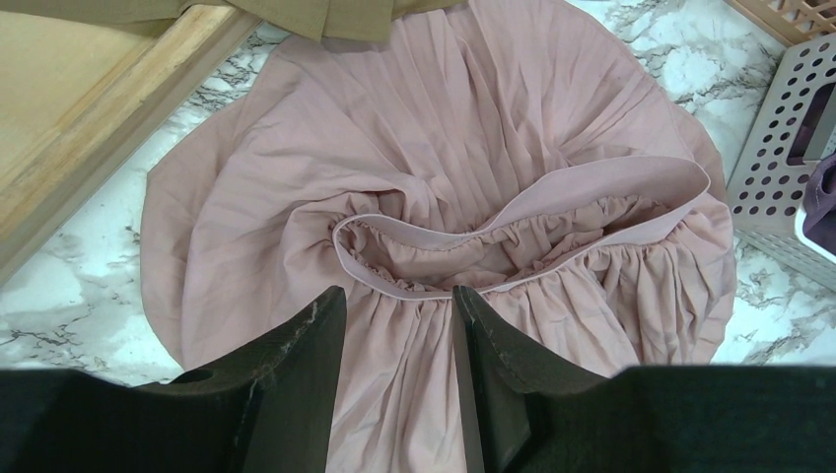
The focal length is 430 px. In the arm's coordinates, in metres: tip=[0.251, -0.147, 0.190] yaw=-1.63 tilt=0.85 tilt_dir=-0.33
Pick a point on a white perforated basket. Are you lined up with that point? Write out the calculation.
White perforated basket: pixel (767, 181)
Where the gripper would land if it went straight down: (357, 263)
Gap right in the image ≈ 0.376 m
Gap up in the image ≈ 0.058 m
Image right, in the arm's axes = (cos(yaw), sin(yaw)) = (cos(-1.63), sin(-1.63)) = (-0.059, -0.998)
Image up, in the arm's axes = (-sin(yaw), cos(yaw)) = (0.998, -0.059)
Move = gap right × image right + gap up × image up = 0.376 × (-0.059, -0.998) + 0.058 × (0.998, -0.059) = (0.036, -0.379) m
New position = tip + move = (0.251, -0.147) + (0.036, -0.379) = (0.287, -0.526) m
Distance to move = √(0.036² + (-0.379)²) = 0.381 m
Lined up (within 0.02 m)? 0.381 ≥ 0.02, so no
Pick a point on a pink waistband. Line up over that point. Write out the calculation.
Pink waistband: pixel (668, 179)
Where the gripper would land if it went straight down: (357, 263)
Gap right in the image ≈ 0.213 m
Gap up in the image ≈ 0.053 m
Image right, in the arm's axes = (cos(yaw), sin(yaw)) = (cos(-1.63), sin(-1.63)) = (-0.059, -0.998)
Image up, in the arm's axes = (-sin(yaw), cos(yaw)) = (0.998, -0.059)
Move = gap right × image right + gap up × image up = 0.213 × (-0.059, -0.998) + 0.053 × (0.998, -0.059) = (0.040, -0.216) m
New position = tip + move = (0.251, -0.147) + (0.040, -0.216) = (0.291, -0.363) m
Distance to move = √(0.040² + (-0.216)²) = 0.220 m
Already lined up (within 0.02 m)? 0.220 ≥ 0.02, so no
